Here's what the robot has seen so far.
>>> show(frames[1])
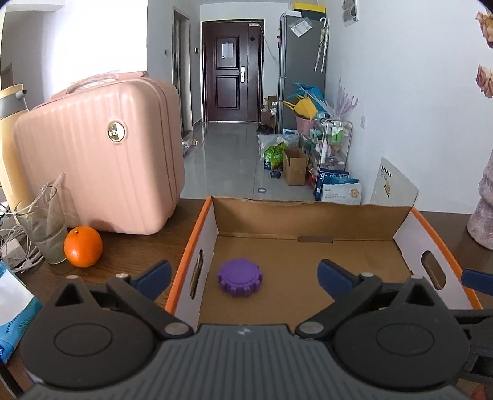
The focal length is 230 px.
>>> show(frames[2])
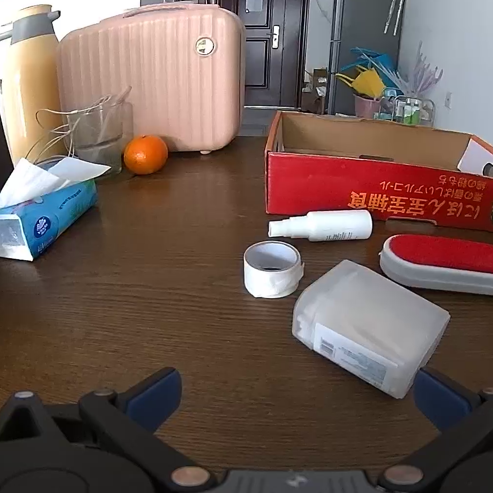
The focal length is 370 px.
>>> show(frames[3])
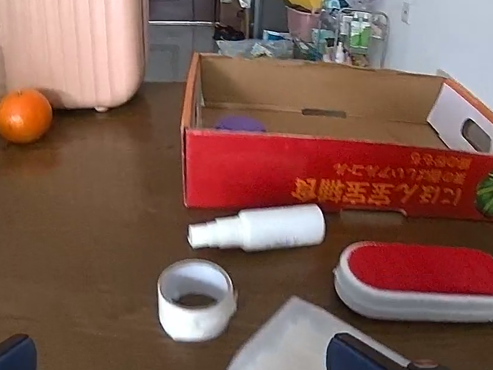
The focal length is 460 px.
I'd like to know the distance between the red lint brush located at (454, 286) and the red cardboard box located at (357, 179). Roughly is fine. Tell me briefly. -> About 12 cm, straight-line.
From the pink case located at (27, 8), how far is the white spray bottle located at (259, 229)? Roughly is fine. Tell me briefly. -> Roughly 36 cm in a straight line.
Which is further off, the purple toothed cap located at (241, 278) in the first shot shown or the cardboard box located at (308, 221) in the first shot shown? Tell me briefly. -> The cardboard box, by depth.
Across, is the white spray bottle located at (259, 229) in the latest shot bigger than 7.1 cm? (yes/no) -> no
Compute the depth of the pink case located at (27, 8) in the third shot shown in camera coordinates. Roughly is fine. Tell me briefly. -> It's about 45 cm away.
